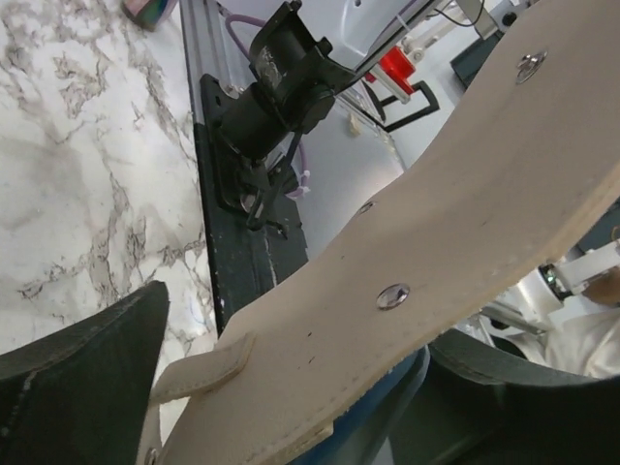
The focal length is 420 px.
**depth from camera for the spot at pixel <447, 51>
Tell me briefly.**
Maybe 280.0 centimetres.

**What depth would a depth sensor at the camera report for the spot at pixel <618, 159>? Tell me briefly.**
Maybe 6.5 centimetres.

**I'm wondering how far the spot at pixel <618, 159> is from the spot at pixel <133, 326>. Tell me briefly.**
About 11.0 centimetres apart.

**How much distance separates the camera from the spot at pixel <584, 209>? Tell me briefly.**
6.5 centimetres, roughly.

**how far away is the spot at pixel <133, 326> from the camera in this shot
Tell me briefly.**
Approximately 11.0 centimetres.

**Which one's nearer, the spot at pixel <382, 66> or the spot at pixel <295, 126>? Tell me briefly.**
The spot at pixel <295, 126> is the nearer one.

